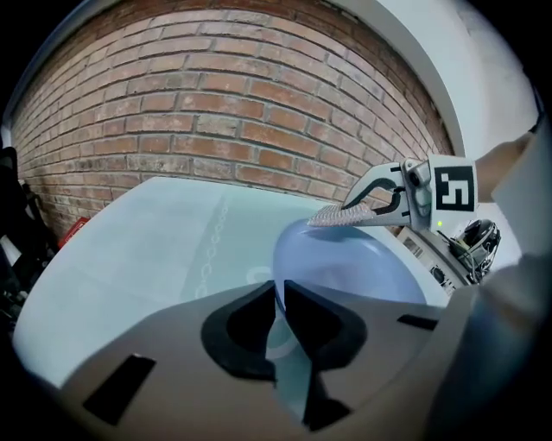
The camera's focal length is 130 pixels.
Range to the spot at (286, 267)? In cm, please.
15.2 cm

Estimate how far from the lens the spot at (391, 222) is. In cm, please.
15.6 cm

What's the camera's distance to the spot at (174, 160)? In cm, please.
29.2 cm

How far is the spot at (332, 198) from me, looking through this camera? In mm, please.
466 mm

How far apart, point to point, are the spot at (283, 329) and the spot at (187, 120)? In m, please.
0.460 m

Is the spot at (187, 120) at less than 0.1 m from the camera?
no

